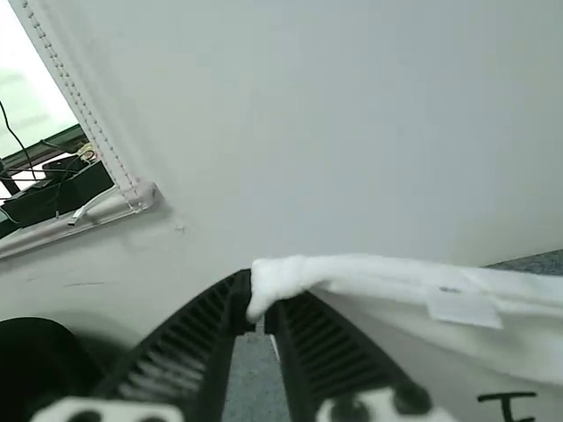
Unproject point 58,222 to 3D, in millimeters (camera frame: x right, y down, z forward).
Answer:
(-339, 18, 614)

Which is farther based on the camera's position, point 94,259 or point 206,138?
point 94,259

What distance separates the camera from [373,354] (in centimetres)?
9.3

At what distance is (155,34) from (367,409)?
51.0cm

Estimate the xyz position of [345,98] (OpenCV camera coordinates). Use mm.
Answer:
(79, -139, 498)

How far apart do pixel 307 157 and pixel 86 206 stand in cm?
33.5

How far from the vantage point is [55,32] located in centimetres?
49.9

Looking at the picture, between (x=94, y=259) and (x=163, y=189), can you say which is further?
(x=94, y=259)

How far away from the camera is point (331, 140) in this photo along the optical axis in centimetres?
52.4

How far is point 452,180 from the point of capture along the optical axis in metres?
0.530

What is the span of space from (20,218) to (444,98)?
67.1cm

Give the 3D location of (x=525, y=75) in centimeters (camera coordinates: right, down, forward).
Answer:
(28.0, -15.5, 46.3)

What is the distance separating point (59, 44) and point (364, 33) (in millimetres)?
376

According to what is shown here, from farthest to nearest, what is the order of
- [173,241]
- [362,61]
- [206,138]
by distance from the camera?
[173,241] > [206,138] > [362,61]

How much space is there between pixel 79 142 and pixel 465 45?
23.46 inches

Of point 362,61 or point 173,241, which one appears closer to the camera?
point 362,61

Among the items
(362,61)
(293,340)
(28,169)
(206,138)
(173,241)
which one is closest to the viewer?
(293,340)

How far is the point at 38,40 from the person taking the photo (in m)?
0.502

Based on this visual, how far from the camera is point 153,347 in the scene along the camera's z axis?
9.5 centimetres

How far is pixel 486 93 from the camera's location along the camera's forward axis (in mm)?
477

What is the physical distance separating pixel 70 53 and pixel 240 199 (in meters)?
0.285

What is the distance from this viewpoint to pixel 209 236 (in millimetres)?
617

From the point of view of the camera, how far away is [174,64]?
0.503m
